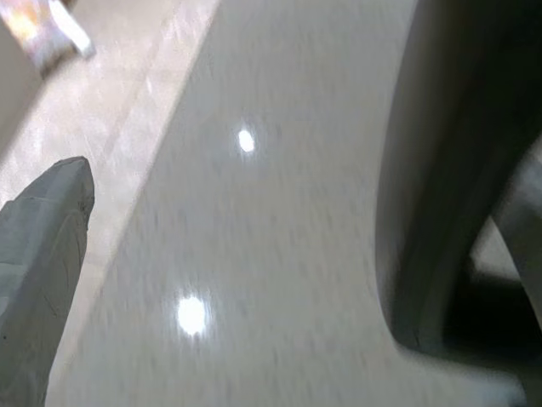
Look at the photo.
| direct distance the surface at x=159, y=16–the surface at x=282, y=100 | 153.1cm. |
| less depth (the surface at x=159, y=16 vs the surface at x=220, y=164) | The surface at x=220, y=164. |
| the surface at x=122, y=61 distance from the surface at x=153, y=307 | 151.2cm. |
